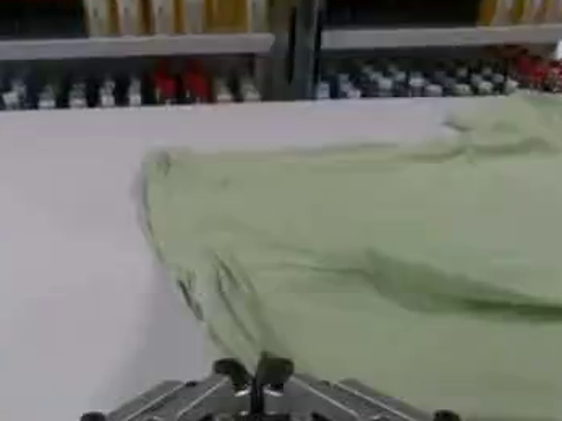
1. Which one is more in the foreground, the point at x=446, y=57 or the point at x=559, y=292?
The point at x=559, y=292
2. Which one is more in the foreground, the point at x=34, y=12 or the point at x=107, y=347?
The point at x=107, y=347
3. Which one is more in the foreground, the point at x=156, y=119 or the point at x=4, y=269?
The point at x=4, y=269
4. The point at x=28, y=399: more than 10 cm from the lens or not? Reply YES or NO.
YES
